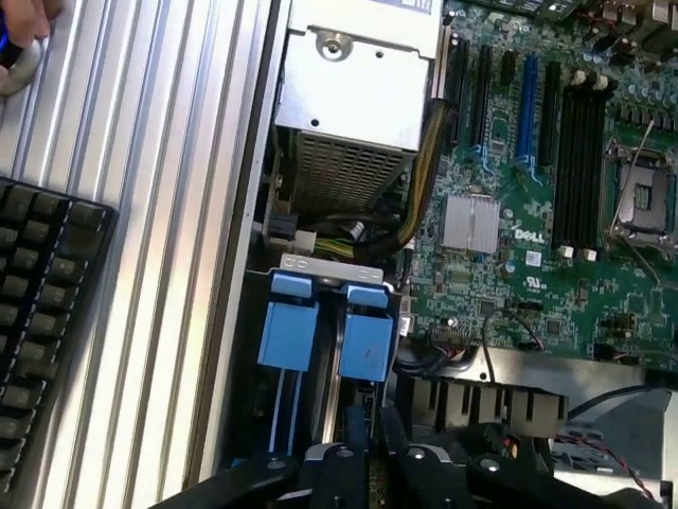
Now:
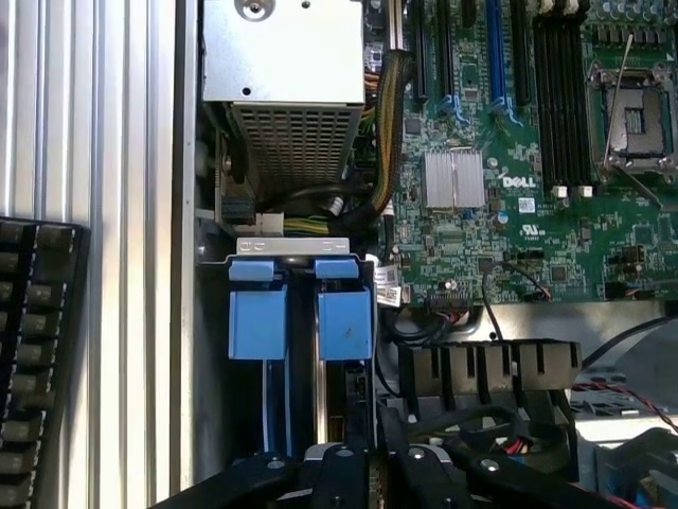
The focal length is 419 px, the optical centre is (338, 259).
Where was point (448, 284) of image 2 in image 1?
[450, 321]
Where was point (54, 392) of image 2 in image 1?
[57, 364]
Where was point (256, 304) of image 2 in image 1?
[290, 317]
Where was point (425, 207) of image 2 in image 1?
[440, 245]
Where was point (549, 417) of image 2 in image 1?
[531, 462]
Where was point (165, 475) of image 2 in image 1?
[149, 462]
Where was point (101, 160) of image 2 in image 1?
[139, 148]
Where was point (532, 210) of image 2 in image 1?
[537, 264]
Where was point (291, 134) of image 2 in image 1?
[341, 164]
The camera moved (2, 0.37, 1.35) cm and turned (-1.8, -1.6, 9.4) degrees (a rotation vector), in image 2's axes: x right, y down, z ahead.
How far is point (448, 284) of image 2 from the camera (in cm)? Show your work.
In image 1: (450, 321)
Lens distortion: small
Corrected for the turn = (450, 321) rotated by (1.8, 1.6, -9.4) degrees = (470, 288)
Parallax in x = 470 − 448 = 22 px
Pixels from centre = 470 − 338 = 132 px
Depth = (focal length × move right − pixels from centre × move ahead) / parallax = (419 × 2 − 132 × 1.35) / 22 = (838 − 178.2) / 22 = 659.8 / 22 = 30.0 cm
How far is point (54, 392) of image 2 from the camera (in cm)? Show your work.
In image 1: (57, 364)
Lens distortion: small
Corrected for the turn = (57, 364) rotated by (1.8, 1.6, -9.4) degrees = (95, 391)
Parallax in x = 95 − 54 = 41 px
Pixels from centre = 95 − 338 = -243 px
Depth = (focal length × move right − pixels from centre × move ahead) / parallax = (419 × 2 − (-243) × 1.35) / 41 = (838 − (-328.05)) / 41 = 1166.05 / 41 = 28.4 cm
